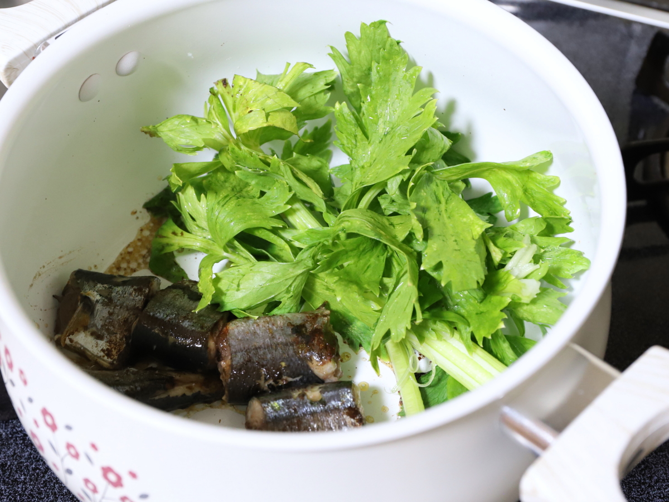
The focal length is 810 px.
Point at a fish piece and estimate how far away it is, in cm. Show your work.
Position in the image: (163, 386)
Opposite edges: (86, 371), (223, 392)
Size in the image = √((223 − 86)² + (392 − 371)²) = 139 px
Actual size ≈ 5.1 cm
Distance from the camera = focal length × actual size / size in the image = 810 × 5.1 / 139 = 29.7 cm
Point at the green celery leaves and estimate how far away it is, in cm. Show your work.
Position in the image: (365, 221)
Opposite edges: (141, 128), (563, 308)
Size in the image = √((563 − 141)² + (308 − 128)²) = 459 px
Actual size ≈ 17.6 cm
Distance from the camera = focal length × actual size / size in the image = 810 × 17.6 / 459 = 31.1 cm
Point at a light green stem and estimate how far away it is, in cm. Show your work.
Position in the image: (454, 361)
Opposite edges: (407, 334), (490, 379)
Size in the image = √((490 − 407)² + (379 − 334)²) = 94 px
Actual size ≈ 3.5 cm
Distance from the camera = focal length × actual size / size in the image = 810 × 3.5 / 94 = 30.2 cm
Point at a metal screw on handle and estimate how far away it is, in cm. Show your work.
Position in the image: (528, 430)
Opposite edges: (501, 414), (551, 444)
Size in the image = √((551 − 501)² + (444 − 414)²) = 58 px
Actual size ≈ 1.6 cm
Distance from the camera = focal length × actual size / size in the image = 810 × 1.6 / 58 = 22.3 cm
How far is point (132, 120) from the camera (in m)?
0.337
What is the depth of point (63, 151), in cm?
31.1
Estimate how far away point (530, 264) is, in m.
0.289
